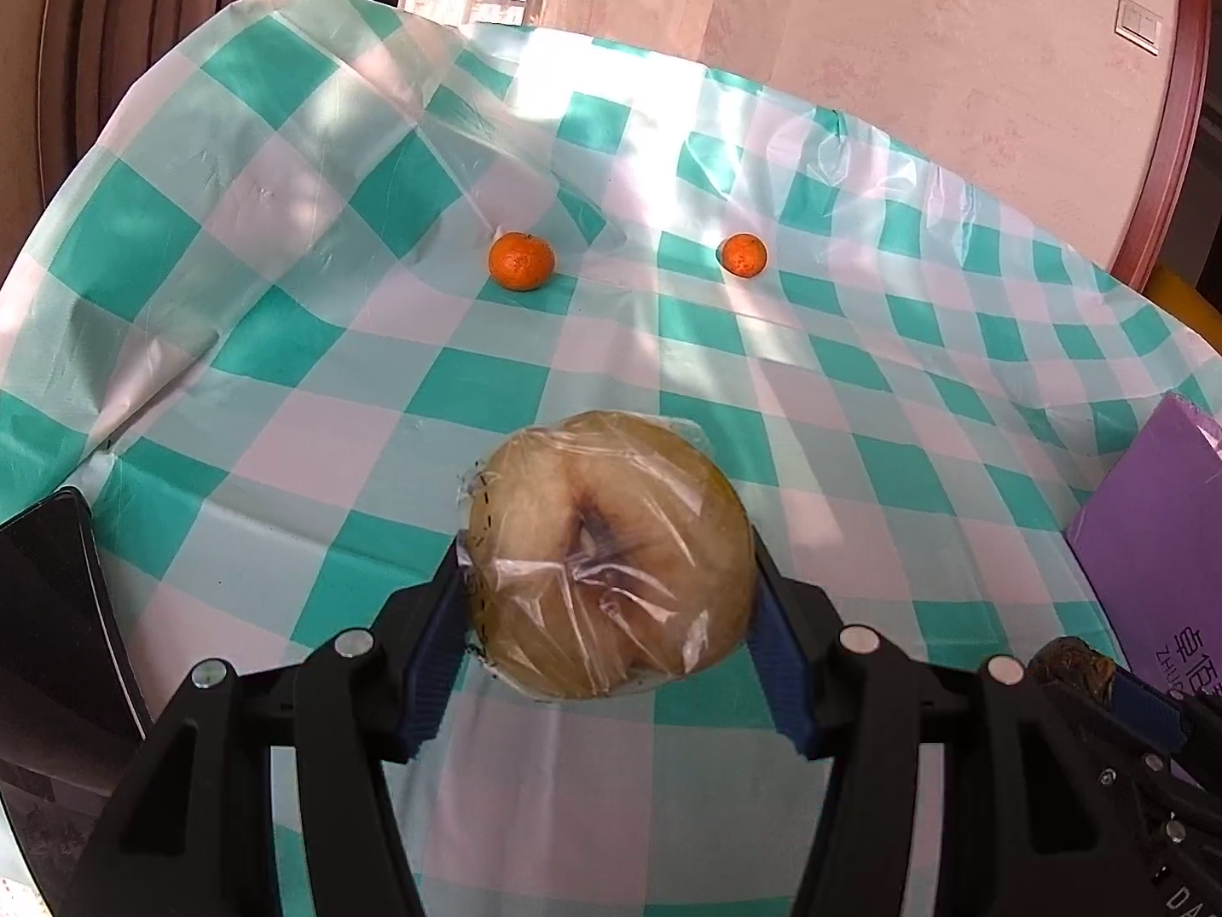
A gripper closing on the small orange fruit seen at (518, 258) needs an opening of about 4.2 cm.
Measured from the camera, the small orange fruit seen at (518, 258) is 30.7 cm away.
